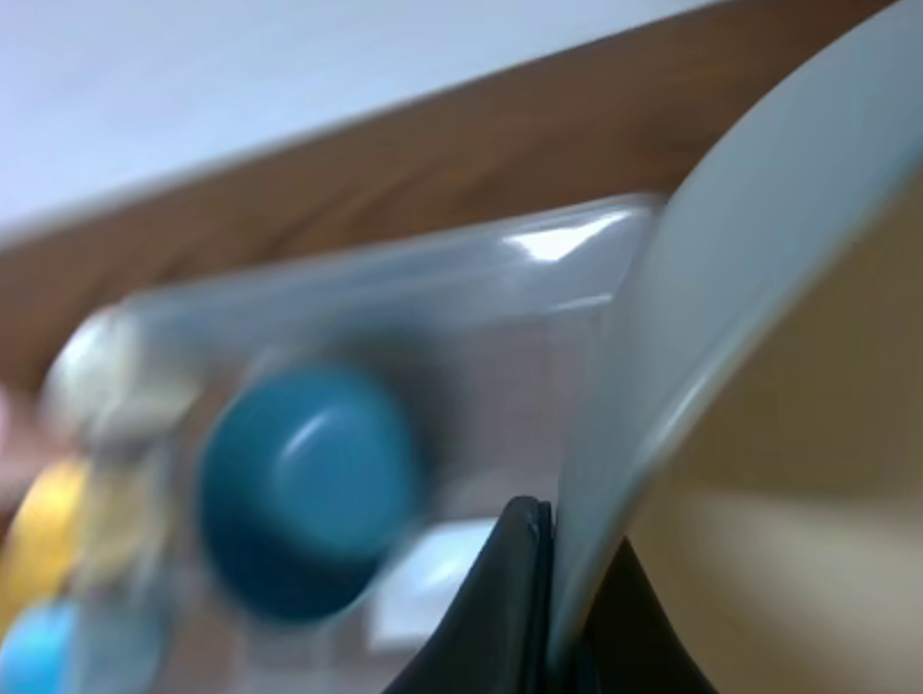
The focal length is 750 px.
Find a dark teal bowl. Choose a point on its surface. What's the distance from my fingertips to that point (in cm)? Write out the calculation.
Where the fingertips would meet: pixel (549, 558), depth ~ 9.5 cm
Dark teal bowl: pixel (311, 469), depth ~ 53.8 cm
Ahead = object depth - fingertip depth = 53.8 - 9.5 = 44.3 cm
Right of the fingertips ~ -17.4 cm
Down from the fingertips ~ 10.0 cm
Straight-line distance = sqrt(ahead**2 + right**2 + down**2) = sqrt(44.3**2 + (-17.4)**2 + 10.0**2) = 48.6 cm
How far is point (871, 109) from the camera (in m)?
0.08
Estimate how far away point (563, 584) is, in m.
0.07
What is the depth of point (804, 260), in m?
0.07
